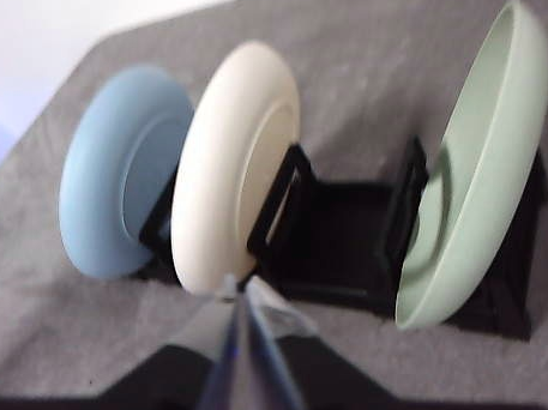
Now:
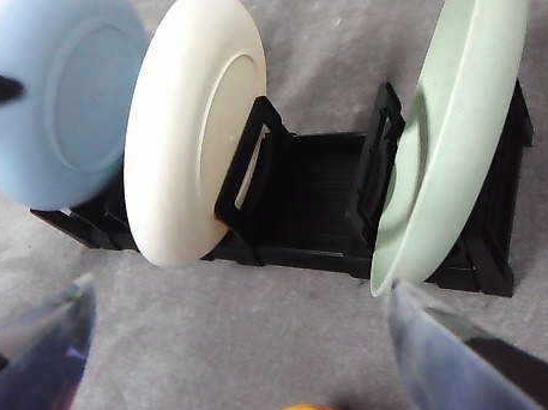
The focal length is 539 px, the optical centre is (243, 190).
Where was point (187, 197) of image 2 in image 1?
[229, 226]
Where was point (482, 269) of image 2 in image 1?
[501, 312]
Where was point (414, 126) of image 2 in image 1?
[437, 180]
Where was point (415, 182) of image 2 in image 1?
[438, 231]
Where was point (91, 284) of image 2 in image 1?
[115, 312]
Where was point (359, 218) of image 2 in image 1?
[385, 259]
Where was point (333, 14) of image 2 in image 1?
[361, 77]
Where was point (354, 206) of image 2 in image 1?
[382, 247]
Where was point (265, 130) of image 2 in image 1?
[296, 175]
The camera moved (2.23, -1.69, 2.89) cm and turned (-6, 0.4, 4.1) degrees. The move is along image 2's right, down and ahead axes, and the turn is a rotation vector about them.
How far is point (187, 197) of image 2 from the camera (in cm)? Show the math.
In image 1: (229, 226)
Lens distortion: small
Corrected for the turn = (229, 226) rotated by (6, -0.4, -4.1) degrees = (226, 171)
Shift in x = 226 - 187 = 39 px
Pixels from centre = 226 - 243 = -17 px
Depth = (focal length * move right - pixels from centre * move ahead) / shift = (539 * 2.23 - (-17) * 2.89) / 39 = (1201.97 - (-49.13)) / 39 = 1251.1 / 39 = 32.1 cm
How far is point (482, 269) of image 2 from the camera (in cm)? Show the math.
In image 1: (501, 312)
Lens distortion: small
Corrected for the turn = (501, 312) rotated by (6, -0.4, -4.1) degrees = (498, 235)
Shift in y = 235 - 269 = -34 px
Pixels from centre = 235 - 190 = 45 px
Depth = (focal length * move down - pixels from centre * move ahead) / shift = (539 * (-1.69) - 45 * 2.89) / (-34) = (-910.91 - 130.05) / (-34) = -1040.96 / (-34) = 30.6 cm
